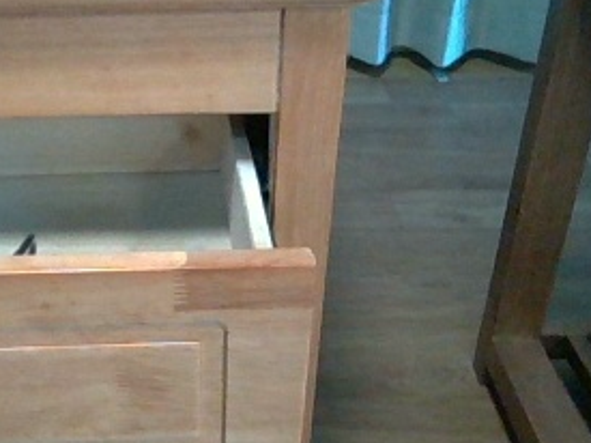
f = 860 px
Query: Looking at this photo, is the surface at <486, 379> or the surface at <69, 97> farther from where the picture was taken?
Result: surface at <486, 379>
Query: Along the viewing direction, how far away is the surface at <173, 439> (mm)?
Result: 413
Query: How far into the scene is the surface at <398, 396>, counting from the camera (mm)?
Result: 899
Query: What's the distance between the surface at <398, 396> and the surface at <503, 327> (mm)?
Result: 126
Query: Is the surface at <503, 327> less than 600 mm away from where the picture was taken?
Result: no
